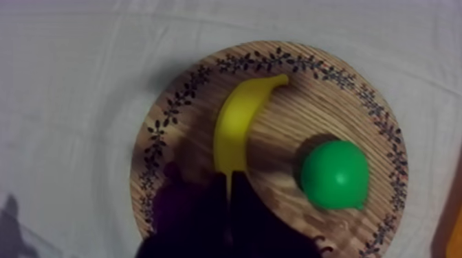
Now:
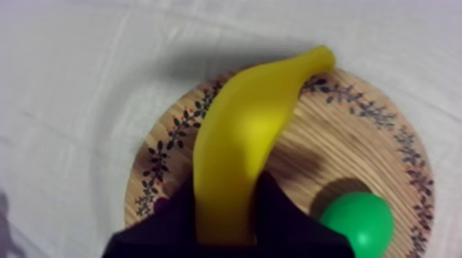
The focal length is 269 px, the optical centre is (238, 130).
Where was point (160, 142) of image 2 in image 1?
[157, 121]
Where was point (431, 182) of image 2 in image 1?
[398, 131]
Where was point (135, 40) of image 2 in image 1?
[128, 40]
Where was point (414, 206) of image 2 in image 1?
[387, 154]
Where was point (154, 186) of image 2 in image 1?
[155, 160]
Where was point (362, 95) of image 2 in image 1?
[323, 62]
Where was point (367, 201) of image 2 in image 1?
[338, 144]
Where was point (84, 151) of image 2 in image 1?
[90, 142]
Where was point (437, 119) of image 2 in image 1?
[395, 77]
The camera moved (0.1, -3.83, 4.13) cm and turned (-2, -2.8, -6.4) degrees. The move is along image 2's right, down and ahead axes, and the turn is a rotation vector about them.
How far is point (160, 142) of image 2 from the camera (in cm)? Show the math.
Same point in image 1: (157, 121)
Lens distortion: small
Corrected for the turn = (157, 121) rotated by (2, 2.8, 6.4) degrees = (173, 104)
Disparity in y = 104 - 142 = -38 px
Pixels from centre = 104 - 130 = -26 px
Depth = (focal length * move down - pixels from centre * move ahead) / disparity = (269 * (-3.83) - (-26) * 4.13) / (-38) = (-1030.27 - (-107.38)) / (-38) = -922.89 / (-38) = 24.3 cm
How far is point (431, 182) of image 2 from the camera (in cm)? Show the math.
Same point in image 1: (398, 131)
Lens distortion: too large to triangulate
Estimated depth ~ 20.6 cm
